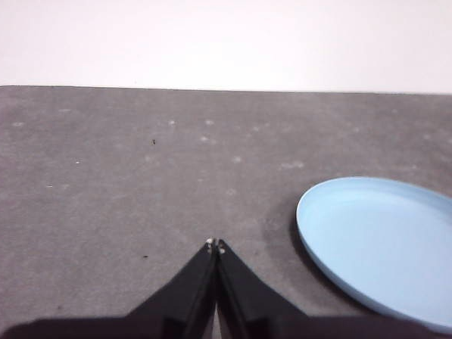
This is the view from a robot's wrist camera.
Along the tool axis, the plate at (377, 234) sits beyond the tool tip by 19.7 centimetres.
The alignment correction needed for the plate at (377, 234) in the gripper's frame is 16.5 centimetres to the right and 10.2 centimetres down.
